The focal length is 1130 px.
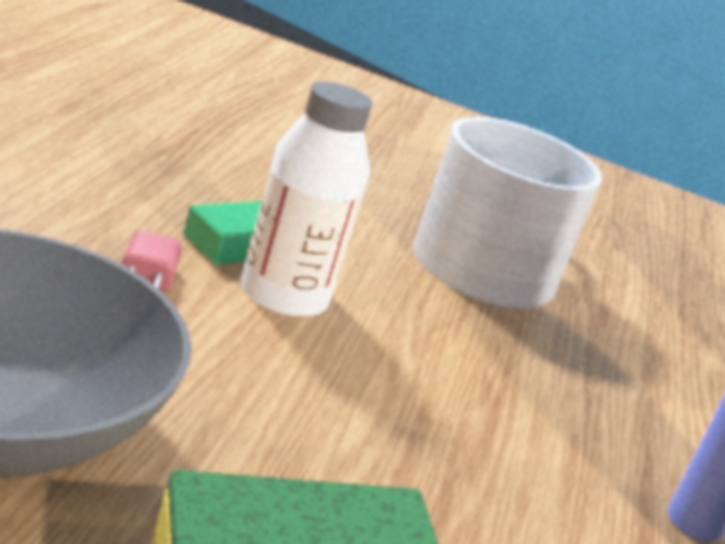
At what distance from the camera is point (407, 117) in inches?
34.67

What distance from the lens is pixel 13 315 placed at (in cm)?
47.9

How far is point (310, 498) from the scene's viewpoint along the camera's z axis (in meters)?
0.386

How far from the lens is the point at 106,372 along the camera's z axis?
0.466m

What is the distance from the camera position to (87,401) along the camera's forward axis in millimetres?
458

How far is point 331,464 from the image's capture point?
0.471m
